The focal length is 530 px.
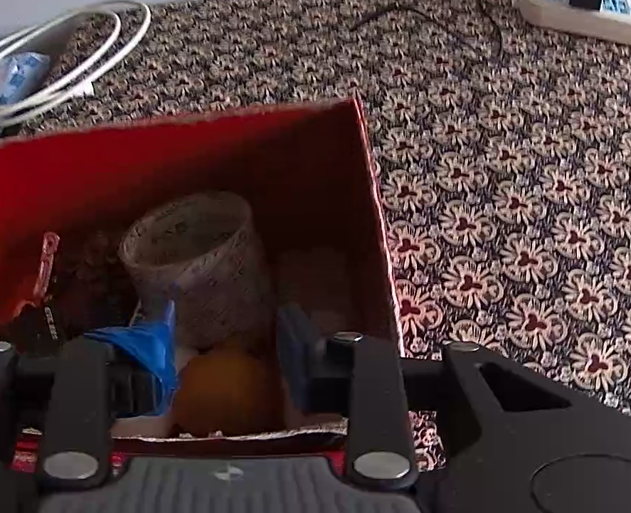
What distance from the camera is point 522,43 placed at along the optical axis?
1.642ft

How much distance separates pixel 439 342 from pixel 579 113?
10.38 inches

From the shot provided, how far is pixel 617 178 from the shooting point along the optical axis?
393mm

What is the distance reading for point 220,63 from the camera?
515 millimetres

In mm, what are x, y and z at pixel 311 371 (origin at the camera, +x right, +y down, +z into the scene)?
(0, 20, 94)

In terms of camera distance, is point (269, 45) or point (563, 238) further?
point (269, 45)

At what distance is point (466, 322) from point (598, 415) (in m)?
0.28

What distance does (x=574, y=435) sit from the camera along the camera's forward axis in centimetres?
6.6

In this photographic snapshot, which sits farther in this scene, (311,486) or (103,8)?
(103,8)

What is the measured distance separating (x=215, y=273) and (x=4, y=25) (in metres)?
0.63

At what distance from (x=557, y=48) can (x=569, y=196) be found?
0.671ft

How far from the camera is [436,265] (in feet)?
1.20

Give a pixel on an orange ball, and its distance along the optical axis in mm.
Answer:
(229, 390), 274 mm

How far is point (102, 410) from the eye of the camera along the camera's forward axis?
0.07 metres

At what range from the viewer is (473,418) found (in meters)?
0.07

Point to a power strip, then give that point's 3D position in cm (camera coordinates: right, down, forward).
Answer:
[587,25], at (30.6, -23.4, 48.4)

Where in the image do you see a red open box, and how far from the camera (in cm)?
(154,159), 30.5 cm

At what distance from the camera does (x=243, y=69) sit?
19.98 inches

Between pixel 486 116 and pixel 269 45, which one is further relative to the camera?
pixel 269 45

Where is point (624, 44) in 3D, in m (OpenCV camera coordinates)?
(0.356, -0.217, 0.488)
